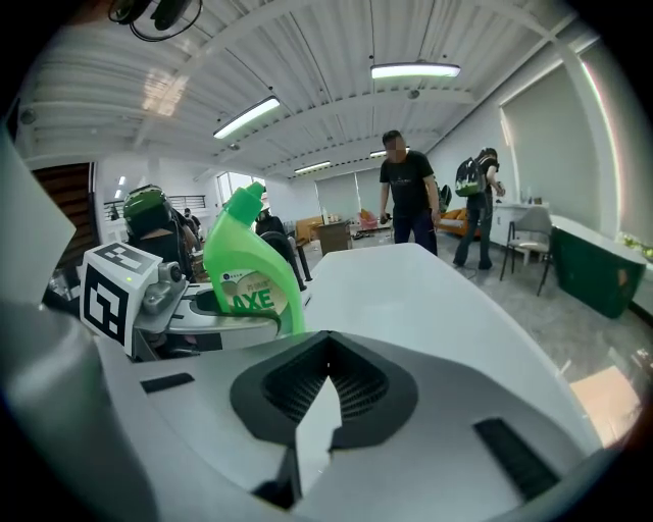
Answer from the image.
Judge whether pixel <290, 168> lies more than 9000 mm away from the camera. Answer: no
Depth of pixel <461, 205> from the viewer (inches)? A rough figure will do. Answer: 122 in
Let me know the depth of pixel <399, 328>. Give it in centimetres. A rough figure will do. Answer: 38 cm
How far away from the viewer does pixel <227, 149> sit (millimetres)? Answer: 2648 mm
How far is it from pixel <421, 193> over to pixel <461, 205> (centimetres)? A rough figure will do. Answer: 330 cm
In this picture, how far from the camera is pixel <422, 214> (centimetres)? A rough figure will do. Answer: 133 cm
